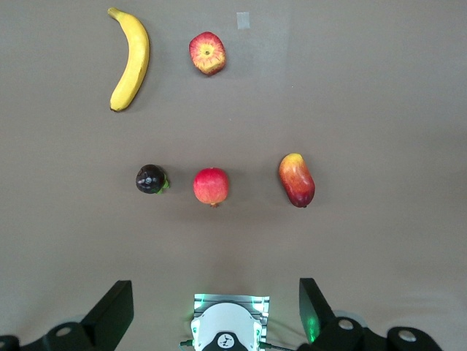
**If a gripper meant to grasp the leftmost of the banana or the apple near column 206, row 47 in the image slipped onto the other one, which did it end up grasping?
A: the banana
B: the apple**
B

**Suppose the banana gets flicked horizontally so it crosses the whole picture before leaving. Does it go right or left?
A: right
B: left**
A

**Rotate this picture by 180°. Which side is the apple on relative to the elongated red-yellow fruit near column 294, row 173, right or left?
A: left
B: right**
B

